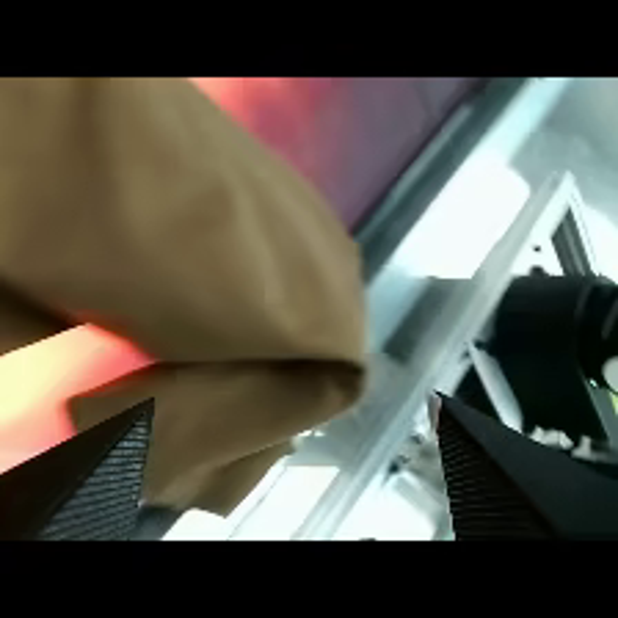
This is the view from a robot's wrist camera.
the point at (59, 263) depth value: 32 cm.
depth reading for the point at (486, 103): 60 cm.
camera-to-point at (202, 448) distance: 37 cm.
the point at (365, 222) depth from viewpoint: 51 cm.
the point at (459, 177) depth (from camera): 56 cm.
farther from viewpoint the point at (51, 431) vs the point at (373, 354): The point at (373, 354).
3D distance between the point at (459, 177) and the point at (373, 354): 18 cm.
